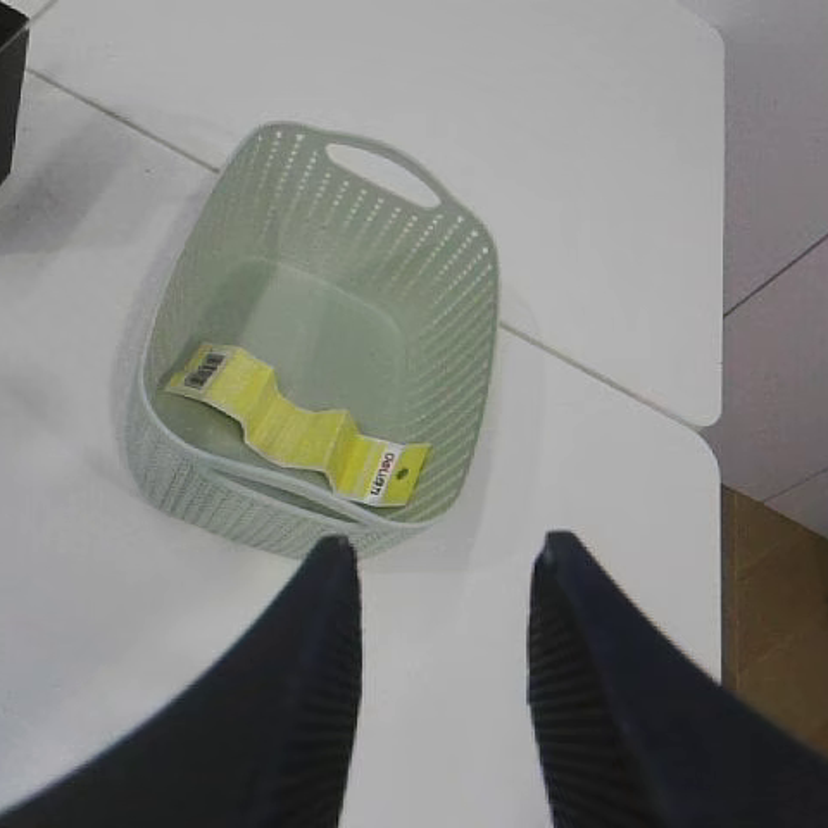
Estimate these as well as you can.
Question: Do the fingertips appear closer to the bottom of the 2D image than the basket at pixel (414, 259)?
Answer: yes

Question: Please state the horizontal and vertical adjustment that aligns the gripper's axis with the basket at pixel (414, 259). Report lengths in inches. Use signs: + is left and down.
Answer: (0.4, 2.7)

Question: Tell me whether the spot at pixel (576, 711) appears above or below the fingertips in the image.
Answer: below

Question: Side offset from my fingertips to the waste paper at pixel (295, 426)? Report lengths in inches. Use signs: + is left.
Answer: 2.9

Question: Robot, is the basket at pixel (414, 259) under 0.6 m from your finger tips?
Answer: yes

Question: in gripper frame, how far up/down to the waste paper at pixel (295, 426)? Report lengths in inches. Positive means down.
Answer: 5.3

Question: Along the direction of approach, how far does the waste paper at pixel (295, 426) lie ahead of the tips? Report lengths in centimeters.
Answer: 30.1

